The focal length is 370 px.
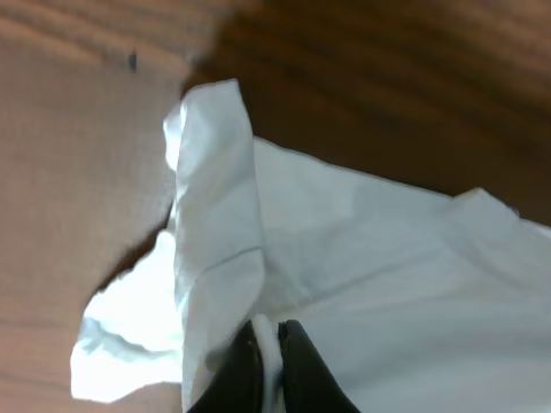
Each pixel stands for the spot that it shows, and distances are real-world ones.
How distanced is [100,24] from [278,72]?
0.289ft

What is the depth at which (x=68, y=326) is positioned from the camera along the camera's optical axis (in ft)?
0.85

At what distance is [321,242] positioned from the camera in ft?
0.69

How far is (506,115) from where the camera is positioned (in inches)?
7.88

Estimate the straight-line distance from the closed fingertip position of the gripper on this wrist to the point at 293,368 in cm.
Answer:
2.9

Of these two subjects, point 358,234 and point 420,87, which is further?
point 358,234

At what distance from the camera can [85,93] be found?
0.19m

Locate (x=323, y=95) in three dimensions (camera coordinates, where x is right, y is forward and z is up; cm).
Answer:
(2.5, 19.4, 5.7)

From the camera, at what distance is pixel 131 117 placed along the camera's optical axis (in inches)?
7.73

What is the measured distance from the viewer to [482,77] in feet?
0.63

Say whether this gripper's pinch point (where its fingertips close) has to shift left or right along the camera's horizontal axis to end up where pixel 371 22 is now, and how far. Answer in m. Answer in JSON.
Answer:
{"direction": "right", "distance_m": 0.047}

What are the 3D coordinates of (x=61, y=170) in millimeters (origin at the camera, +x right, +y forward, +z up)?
(-121, 209, 20)

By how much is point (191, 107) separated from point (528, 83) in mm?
174

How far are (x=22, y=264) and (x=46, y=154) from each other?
0.08 meters

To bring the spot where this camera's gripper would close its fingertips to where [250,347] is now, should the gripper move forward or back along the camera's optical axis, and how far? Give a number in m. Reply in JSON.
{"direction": "back", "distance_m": 0.019}

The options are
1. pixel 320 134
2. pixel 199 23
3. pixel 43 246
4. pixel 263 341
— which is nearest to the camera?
pixel 263 341

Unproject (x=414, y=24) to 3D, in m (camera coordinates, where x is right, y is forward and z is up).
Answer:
(0.067, 0.179, 0.088)

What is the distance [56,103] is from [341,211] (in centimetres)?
16.3

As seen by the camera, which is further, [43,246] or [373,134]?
[43,246]

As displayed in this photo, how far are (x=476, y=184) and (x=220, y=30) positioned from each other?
166 millimetres

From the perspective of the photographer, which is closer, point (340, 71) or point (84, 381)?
point (340, 71)

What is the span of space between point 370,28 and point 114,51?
0.411 feet

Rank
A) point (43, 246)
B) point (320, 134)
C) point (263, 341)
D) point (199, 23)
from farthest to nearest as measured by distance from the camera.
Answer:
point (43, 246), point (320, 134), point (199, 23), point (263, 341)

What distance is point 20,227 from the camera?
0.22m

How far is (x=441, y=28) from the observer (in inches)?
7.10

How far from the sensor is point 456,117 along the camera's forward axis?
0.656 ft

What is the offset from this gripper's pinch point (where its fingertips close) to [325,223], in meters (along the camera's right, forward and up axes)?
(0.029, 0.116, 0.025)
